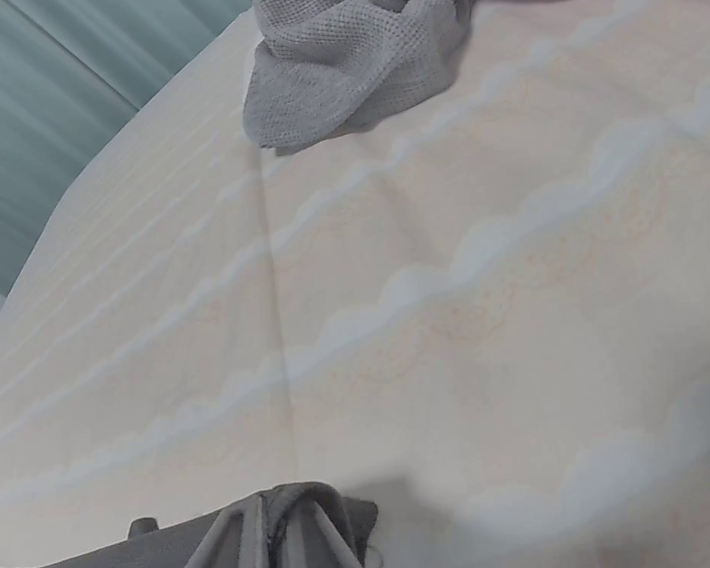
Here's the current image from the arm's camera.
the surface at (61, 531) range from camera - 161 millimetres
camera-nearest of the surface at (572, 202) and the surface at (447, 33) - The surface at (572, 202)
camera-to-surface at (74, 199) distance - 881 millimetres
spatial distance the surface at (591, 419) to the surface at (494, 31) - 206 millimetres
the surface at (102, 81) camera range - 1211 millimetres
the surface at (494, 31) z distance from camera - 201 millimetres
